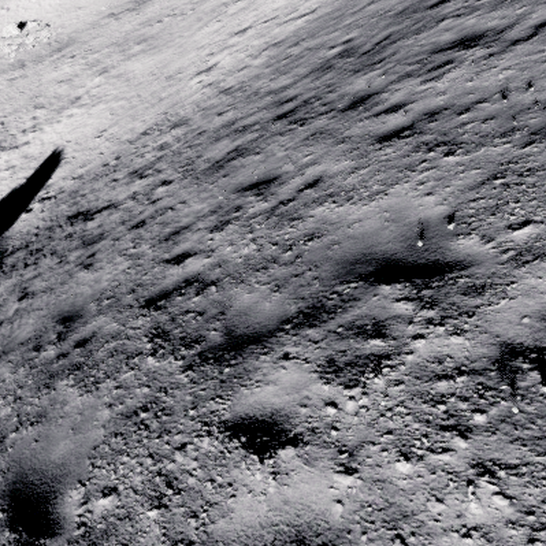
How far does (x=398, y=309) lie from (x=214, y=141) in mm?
9347

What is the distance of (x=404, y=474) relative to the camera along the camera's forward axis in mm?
2804

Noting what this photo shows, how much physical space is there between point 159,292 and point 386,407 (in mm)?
4177

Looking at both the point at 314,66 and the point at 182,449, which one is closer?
the point at 182,449

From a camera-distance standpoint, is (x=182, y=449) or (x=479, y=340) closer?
(x=479, y=340)

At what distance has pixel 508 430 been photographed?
2.76m

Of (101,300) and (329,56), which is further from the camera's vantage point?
(329,56)

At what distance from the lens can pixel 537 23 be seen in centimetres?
705

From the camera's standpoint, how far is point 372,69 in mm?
9250

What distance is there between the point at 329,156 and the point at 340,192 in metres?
1.29

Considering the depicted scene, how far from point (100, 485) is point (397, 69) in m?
8.38

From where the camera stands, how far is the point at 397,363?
3.43m

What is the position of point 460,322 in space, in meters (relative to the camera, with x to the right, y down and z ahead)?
(1.36, 0.37, 3.48)

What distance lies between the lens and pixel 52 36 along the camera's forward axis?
48.7 meters

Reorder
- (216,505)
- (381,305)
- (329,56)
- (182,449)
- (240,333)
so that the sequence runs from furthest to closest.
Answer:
(329,56), (240,333), (381,305), (182,449), (216,505)

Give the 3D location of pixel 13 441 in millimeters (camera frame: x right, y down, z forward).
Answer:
(-3224, 2089, 5044)

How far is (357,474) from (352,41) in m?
11.4

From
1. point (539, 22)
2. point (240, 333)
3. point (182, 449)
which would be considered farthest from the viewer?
point (539, 22)

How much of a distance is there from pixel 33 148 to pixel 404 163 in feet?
99.8

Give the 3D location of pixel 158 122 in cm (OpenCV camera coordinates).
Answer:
(-531, -687, 1940)

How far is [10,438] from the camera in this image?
5129mm

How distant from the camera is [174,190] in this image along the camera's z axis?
10.4 meters

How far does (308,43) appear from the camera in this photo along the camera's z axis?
557 inches
